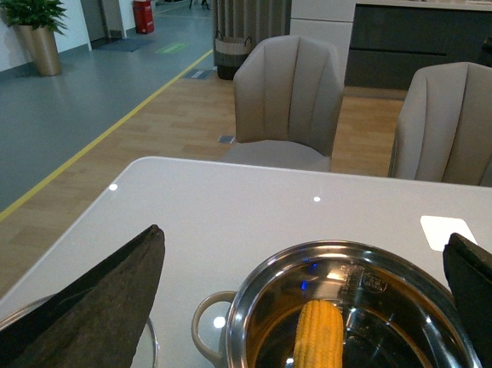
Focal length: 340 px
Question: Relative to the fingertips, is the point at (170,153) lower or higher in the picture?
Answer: higher

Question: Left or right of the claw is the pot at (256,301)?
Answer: left

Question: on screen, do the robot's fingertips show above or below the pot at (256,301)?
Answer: above

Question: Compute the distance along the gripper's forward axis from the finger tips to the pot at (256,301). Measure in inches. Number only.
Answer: 6.1

